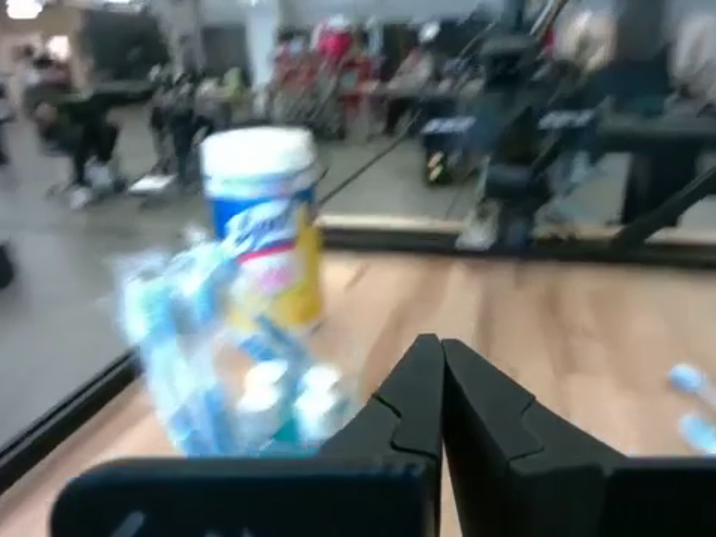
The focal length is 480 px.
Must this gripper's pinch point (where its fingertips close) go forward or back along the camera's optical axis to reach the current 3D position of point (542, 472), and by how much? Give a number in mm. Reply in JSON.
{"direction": "back", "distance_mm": 59}

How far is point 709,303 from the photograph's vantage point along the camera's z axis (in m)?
0.543

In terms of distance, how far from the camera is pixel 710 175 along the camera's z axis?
0.586 metres

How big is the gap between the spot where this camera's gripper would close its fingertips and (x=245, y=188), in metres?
0.389

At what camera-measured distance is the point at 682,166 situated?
912 millimetres

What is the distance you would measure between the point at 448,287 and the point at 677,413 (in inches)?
11.91

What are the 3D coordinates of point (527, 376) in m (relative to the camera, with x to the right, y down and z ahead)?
(0.160, 0.102, 0.444)

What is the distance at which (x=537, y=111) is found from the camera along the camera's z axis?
1.632ft

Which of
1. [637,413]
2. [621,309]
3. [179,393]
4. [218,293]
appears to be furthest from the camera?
[621,309]

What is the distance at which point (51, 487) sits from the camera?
0.366m

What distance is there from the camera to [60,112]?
3.629 meters

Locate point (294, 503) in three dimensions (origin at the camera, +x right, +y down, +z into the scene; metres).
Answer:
(-0.005, 0.018, 0.036)

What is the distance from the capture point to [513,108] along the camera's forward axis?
0.490 m

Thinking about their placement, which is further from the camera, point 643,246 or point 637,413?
point 643,246

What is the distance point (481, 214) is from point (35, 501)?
664 millimetres

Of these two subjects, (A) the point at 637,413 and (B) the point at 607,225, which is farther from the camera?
(B) the point at 607,225

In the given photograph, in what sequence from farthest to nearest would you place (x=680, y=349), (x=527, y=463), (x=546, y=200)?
(x=546, y=200) > (x=680, y=349) > (x=527, y=463)

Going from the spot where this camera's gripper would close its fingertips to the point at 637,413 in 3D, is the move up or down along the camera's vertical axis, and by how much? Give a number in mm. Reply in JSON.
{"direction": "down", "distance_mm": 102}

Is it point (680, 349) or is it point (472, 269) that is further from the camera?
point (472, 269)

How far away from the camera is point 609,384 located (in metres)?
0.422

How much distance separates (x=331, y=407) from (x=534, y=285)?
1.365 ft

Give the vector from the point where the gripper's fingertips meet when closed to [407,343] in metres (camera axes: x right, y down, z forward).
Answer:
(0.035, 0.060, 0.403)

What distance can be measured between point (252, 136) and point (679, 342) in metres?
0.478

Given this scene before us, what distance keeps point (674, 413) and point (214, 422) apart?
365 mm

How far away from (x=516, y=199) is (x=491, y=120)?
0.203m

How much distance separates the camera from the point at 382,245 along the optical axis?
2.465 feet

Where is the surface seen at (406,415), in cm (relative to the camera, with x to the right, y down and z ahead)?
(0.7, 2.1, 6.9)
